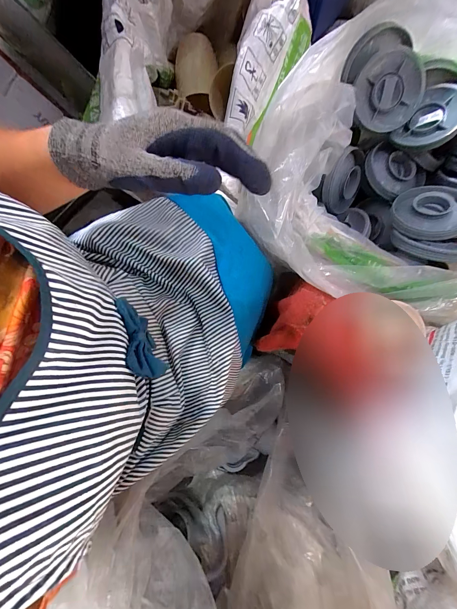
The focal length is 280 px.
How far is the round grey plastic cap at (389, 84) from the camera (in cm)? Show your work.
Edge pixels: (389, 49), (389, 133)
Actual size ~ 17.1 cm
Apparent size = 133 - 49 = 84 px
Distance = focal length * actual size / apparent size = 280 * 17.1 / 84 = 57.0 cm
